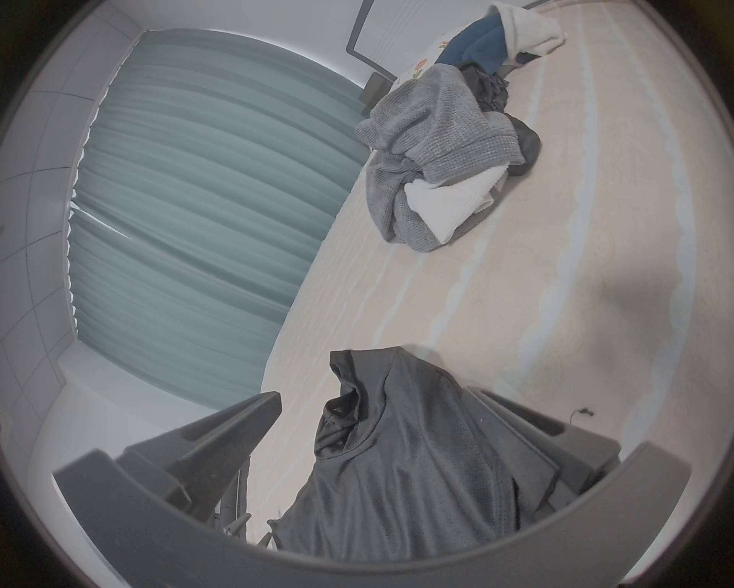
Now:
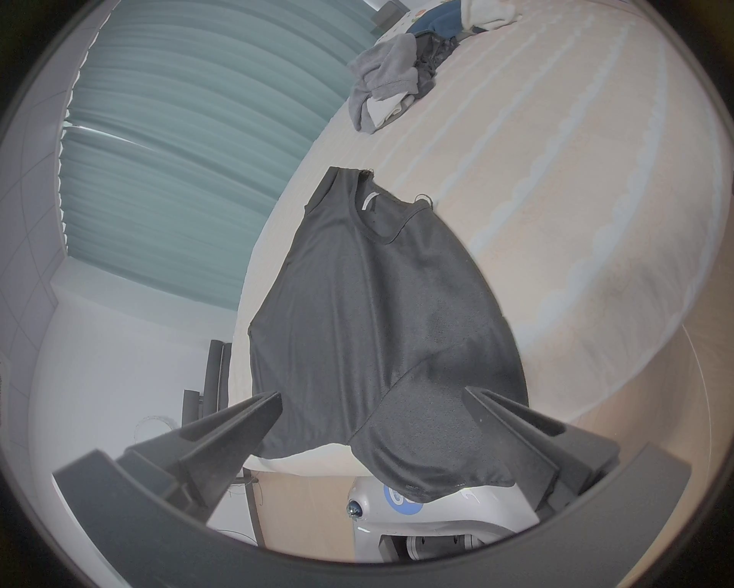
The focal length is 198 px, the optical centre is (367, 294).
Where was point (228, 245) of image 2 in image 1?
[237, 352]
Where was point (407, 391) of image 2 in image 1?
out of view
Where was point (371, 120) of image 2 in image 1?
[426, 228]
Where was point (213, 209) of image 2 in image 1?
[219, 316]
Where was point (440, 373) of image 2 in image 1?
out of view
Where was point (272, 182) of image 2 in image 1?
[280, 285]
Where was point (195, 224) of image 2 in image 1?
[201, 330]
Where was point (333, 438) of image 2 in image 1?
out of view
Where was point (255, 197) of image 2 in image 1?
[263, 303]
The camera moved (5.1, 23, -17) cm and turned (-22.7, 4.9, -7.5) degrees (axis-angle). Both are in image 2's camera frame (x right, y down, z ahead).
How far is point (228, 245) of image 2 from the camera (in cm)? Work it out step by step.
Match in image 1: (237, 352)
Lens distortion: too large to triangulate
Depth ~ 167.5 cm
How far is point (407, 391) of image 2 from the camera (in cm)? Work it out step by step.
Match in image 1: out of view, so can't triangulate
Depth ~ 14.7 cm
